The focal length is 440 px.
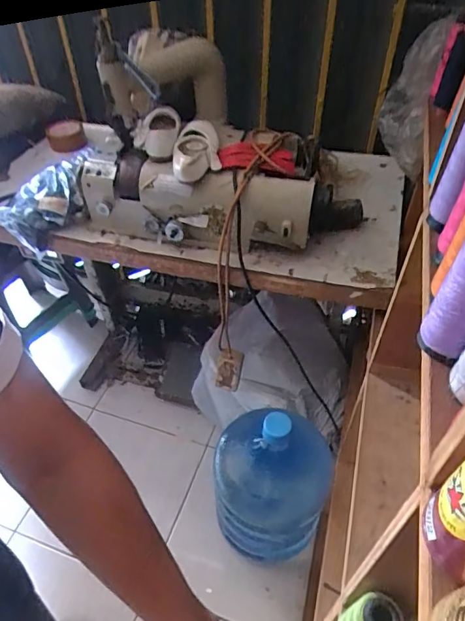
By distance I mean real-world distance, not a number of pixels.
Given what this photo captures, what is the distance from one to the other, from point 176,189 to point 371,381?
47.7 cm

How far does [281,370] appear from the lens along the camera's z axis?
1.148 m

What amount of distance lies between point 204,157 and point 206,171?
25mm

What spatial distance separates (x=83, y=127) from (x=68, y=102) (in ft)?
0.660

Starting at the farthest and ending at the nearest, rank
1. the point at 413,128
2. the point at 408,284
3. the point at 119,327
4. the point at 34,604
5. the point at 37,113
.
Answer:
the point at 119,327 > the point at 37,113 > the point at 34,604 > the point at 413,128 > the point at 408,284

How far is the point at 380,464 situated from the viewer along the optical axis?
1.997ft

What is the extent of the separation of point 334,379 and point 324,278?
0.443 m

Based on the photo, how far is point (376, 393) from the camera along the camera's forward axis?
0.698 m

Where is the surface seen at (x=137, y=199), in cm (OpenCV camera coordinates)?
(-18.1, -21.2, 84.0)

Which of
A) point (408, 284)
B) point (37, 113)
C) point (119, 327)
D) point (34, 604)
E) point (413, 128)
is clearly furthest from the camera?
point (119, 327)

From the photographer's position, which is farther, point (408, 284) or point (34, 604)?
point (34, 604)

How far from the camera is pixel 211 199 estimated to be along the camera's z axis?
79.9cm

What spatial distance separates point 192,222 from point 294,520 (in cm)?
63.9

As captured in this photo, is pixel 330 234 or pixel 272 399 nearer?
pixel 330 234

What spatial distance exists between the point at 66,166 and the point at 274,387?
72.1 cm

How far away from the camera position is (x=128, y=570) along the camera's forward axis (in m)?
0.383

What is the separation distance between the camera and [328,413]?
110.1 centimetres

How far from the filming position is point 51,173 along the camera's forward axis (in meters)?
0.948

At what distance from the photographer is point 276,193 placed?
0.769 m

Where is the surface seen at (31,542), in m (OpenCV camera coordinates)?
(-0.524, 0.605, 1.147)

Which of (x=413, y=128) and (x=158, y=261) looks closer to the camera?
(x=413, y=128)

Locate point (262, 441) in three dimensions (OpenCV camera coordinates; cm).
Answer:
(6.1, 26.2, 88.0)

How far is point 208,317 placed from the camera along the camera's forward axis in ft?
4.928
